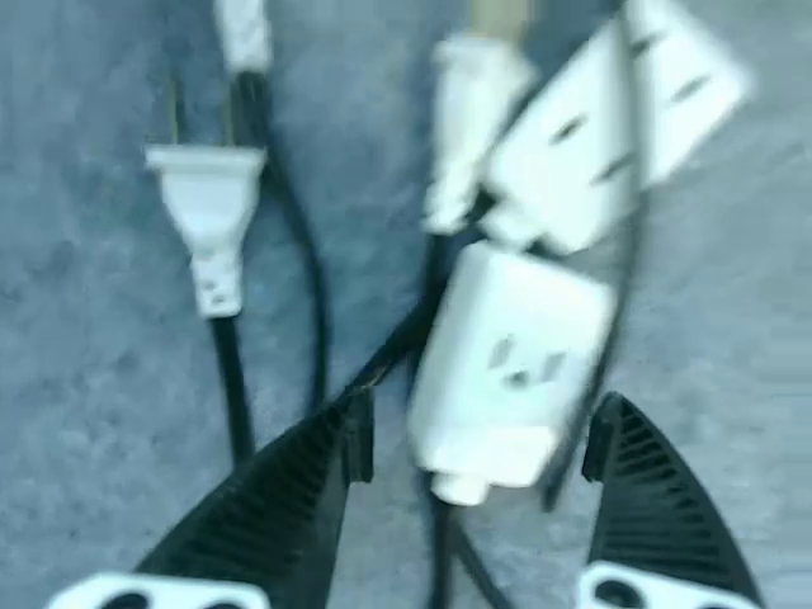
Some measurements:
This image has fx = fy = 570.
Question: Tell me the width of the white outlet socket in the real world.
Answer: I'd put it at 0.034 m.

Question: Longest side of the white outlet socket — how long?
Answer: It's about 0.056 m long.

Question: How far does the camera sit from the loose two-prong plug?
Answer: Roughly 0.124 m from the viewpoint.

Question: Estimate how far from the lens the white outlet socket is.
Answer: Looks like 0.114 m.

